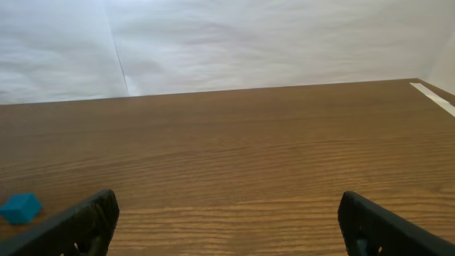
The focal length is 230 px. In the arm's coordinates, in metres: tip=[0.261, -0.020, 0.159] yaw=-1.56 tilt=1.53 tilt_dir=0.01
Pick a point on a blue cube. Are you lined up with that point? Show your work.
Blue cube: pixel (20, 208)
Going straight down, the gripper lands: below the picture
Gap right in the picture: about -0.269 m
Gap up in the picture: about 0.125 m
Picture right, in the arm's axes = (cos(yaw), sin(yaw)) = (cos(-1.56), sin(-1.56)) = (0.011, -1.000)
Picture up, in the arm's axes = (-sin(yaw), cos(yaw)) = (1.000, 0.011)
Move = gap right * picture right + gap up * picture up = -0.269 * (0.011, -1.000) + 0.125 * (1.000, 0.011) = (0.122, 0.270) m
New position = tip + move = (0.261, -0.020) + (0.122, 0.270) = (0.383, 0.250) m
Length of the move = sqrt(0.122^2 + 0.270^2) = 0.296 m
Lined up (within 0.02 m)? 0.296 >= 0.02, so no
